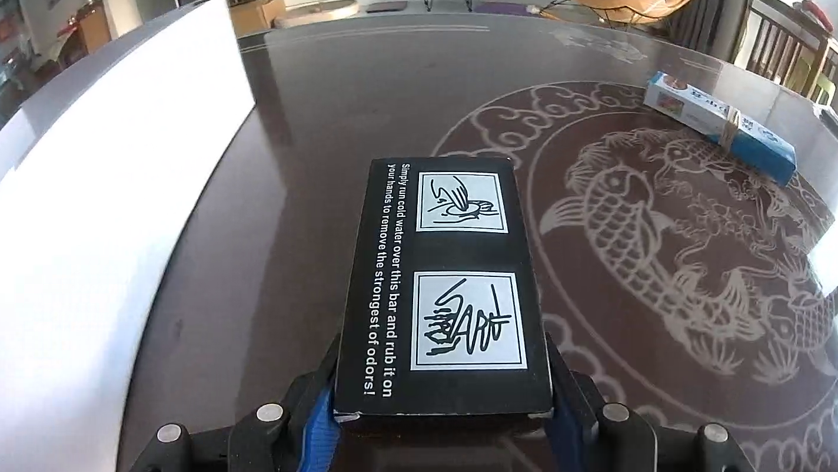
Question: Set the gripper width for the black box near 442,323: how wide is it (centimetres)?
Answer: 5.5 centimetres.

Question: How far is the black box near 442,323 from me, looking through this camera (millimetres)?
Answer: 95 millimetres.

